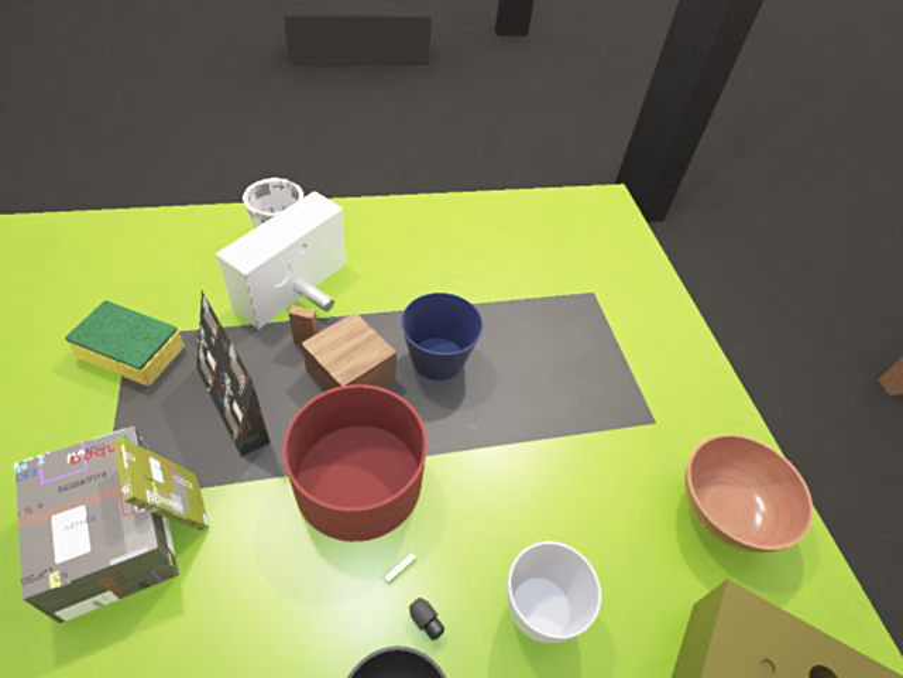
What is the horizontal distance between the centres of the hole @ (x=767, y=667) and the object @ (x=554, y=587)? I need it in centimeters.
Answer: 16.9 cm
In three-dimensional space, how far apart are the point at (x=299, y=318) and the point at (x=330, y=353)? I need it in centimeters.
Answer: 6.4 cm
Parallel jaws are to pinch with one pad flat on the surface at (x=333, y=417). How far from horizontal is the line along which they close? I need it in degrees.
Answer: 1°
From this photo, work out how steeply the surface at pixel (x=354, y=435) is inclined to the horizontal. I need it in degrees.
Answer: 0°
